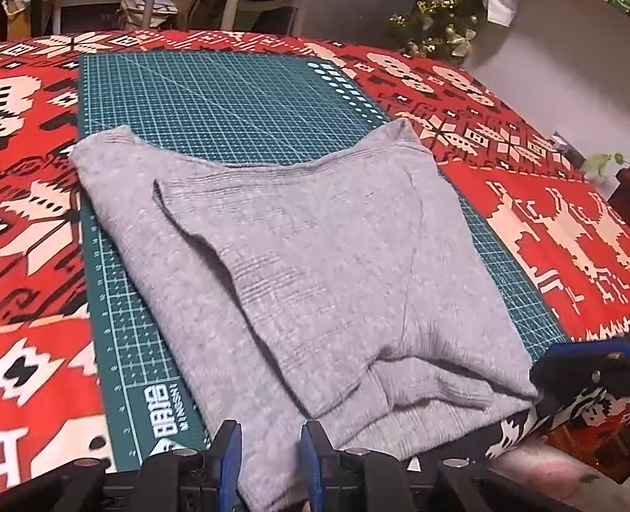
Given the surface at (379, 316) and the mat at (215, 95), return the one closer to the camera.
surface at (379, 316)
What's the camera's distance to the surface at (292, 485), in mm? No need to be exact.
158
Looking at this photo, what's the depth of the surface at (8, 213), in mm? No need to be exact.
224
depth check: the surface at (209, 99) vs the surface at (236, 407), which is farther
surface at (209, 99)
